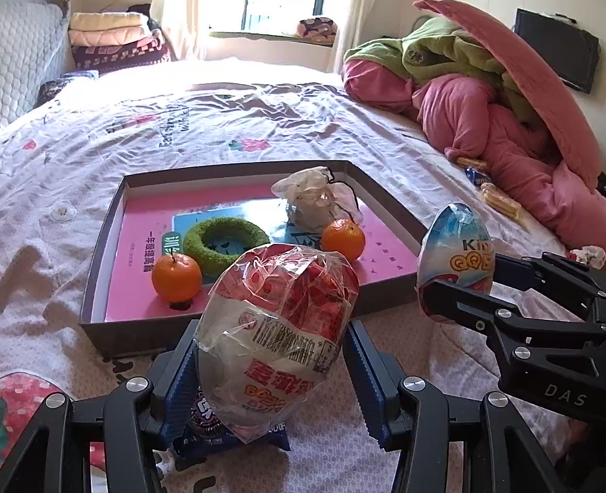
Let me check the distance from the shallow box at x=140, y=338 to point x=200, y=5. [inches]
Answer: Around 108.5 in.
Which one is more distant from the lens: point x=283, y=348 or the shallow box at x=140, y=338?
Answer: The shallow box at x=140, y=338.
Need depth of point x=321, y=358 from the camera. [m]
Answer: Around 0.089 m.
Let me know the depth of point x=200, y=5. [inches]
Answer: Around 69.7 in.
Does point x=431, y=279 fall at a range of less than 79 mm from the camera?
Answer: No.
